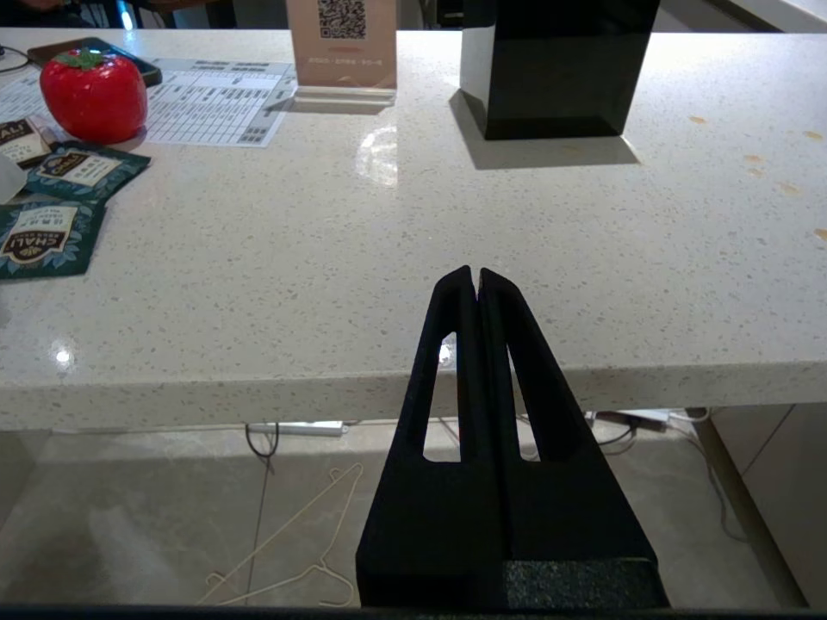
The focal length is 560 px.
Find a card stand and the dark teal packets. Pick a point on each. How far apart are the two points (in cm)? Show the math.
Card stand: at (342, 43), depth ≈ 55.3 cm
Dark teal packets: at (38, 241), depth ≈ 37.8 cm
Gap across the image ≈ 28.6 cm
Depth gap = 55.3 - 37.8 = 17.5 cm
Distance = √(gap across the image² + depth gap²) = √(28.6² + 17.5²) = 33.5 cm
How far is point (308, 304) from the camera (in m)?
0.35
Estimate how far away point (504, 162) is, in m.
0.49
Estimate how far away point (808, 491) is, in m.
0.95
